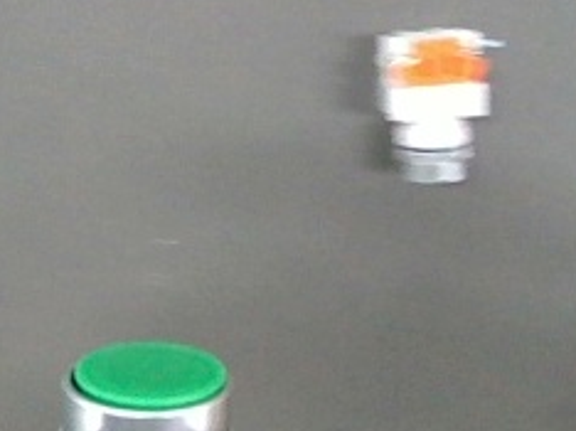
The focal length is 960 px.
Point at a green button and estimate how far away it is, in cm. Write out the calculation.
Position in the image: (153, 378)
Edge pixels: (75, 376), (225, 376)
Size in the image = 225 − 75 = 150 px
Physical size ≈ 2.3 cm
Distance = focal length × physical size / size in the image = 960 × 2.3 / 150 = 14.7 cm
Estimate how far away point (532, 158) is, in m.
0.435
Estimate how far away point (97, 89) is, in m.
0.426
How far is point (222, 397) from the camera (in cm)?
14.4
